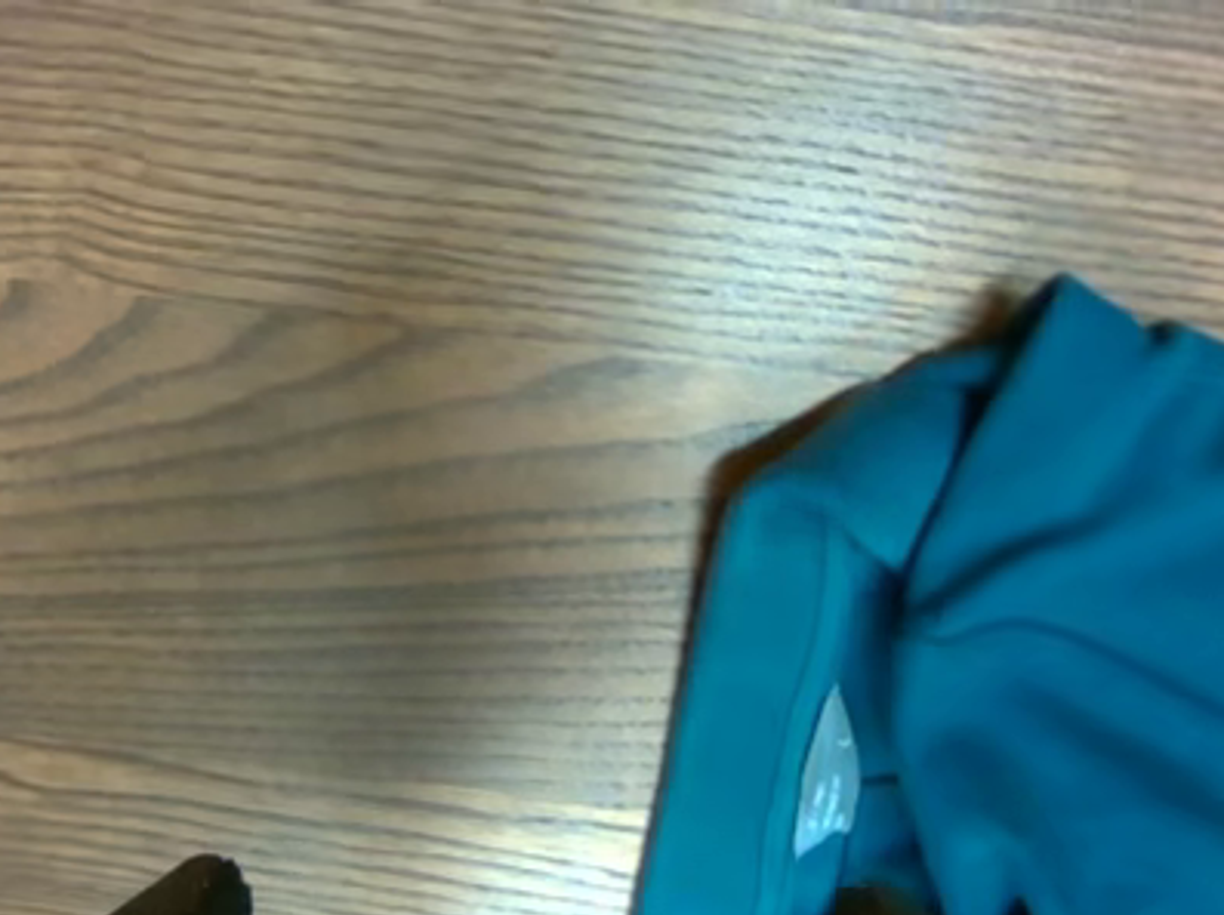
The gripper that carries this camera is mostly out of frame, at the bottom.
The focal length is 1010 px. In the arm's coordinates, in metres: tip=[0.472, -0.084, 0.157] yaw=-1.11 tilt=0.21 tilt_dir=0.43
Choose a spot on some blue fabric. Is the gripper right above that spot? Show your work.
Blue fabric: pixel (1133, 559)
Going straight down, the gripper lands at: (537, 538)
Error right in the picture ≈ 0.133 m
Error up in the picture ≈ 0.003 m
Picture right, in the arm's axes = (cos(yaw), sin(yaw)) = (cos(-1.11), sin(-1.11)) = (0.445, -0.896)
Picture up, in the arm's axes = (-sin(yaw), cos(yaw)) = (0.896, 0.445)
Move = error right × picture right + error up × picture up = 0.133 × (0.445, -0.896) + 0.003 × (0.896, 0.445) = (0.062, -0.118) m
Target = tip + move = (0.472, -0.084) + (0.062, -0.118) = (0.534, -0.202) m
Length of the move = √(0.062² + (-0.118)²) = 0.133 m
Lined up (within 0.02 m)? 0.133 ≥ 0.02, so no
